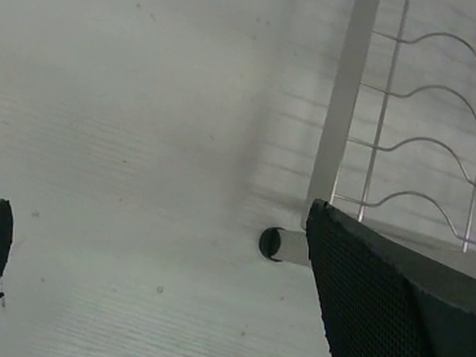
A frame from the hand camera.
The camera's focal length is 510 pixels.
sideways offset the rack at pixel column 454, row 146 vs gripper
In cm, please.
right 19.3 cm

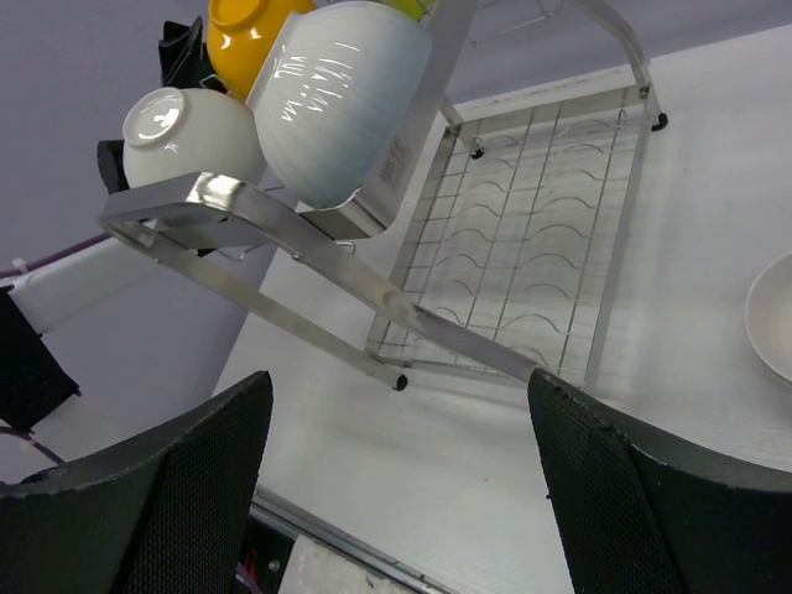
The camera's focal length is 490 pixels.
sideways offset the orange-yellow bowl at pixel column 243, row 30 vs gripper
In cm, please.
left 12.9 cm

